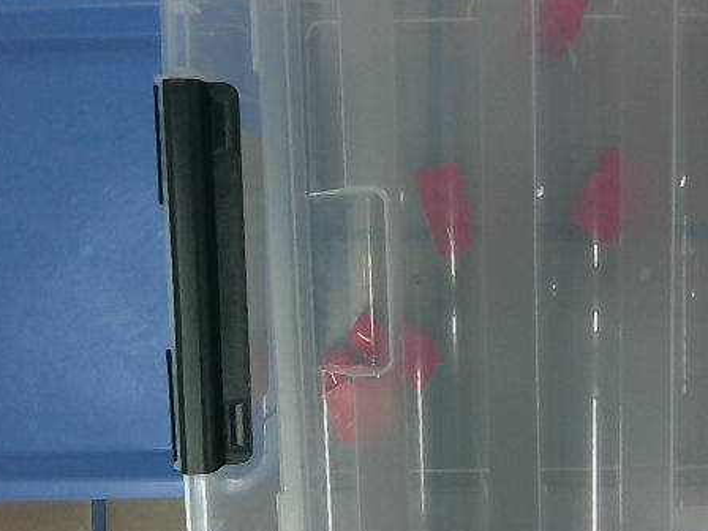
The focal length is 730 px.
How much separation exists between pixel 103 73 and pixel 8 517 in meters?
0.32

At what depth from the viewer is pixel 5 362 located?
520 millimetres

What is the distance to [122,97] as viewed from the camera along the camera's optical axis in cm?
50.1

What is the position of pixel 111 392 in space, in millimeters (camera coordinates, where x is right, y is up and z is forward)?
(-169, -89, 517)

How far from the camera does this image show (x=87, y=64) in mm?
501

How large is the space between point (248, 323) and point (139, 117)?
221mm

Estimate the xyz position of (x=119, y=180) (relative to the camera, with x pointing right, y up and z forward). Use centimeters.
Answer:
(-15.8, 5.7, 50.5)

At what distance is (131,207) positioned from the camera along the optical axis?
0.51m

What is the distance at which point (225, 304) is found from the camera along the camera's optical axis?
336mm

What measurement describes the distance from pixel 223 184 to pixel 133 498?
11.53 inches

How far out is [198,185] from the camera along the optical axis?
328mm

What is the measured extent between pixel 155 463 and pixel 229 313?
0.736 ft

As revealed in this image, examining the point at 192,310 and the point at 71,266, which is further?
the point at 71,266

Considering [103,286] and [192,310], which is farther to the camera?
[103,286]

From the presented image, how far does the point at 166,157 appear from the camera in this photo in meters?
0.33

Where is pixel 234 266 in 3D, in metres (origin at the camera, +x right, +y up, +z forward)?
(-0.054, 0.000, 0.336)

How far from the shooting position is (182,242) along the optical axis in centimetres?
32.7

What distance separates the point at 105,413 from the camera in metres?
0.52

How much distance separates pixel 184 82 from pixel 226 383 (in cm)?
13.5

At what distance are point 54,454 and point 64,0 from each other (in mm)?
305
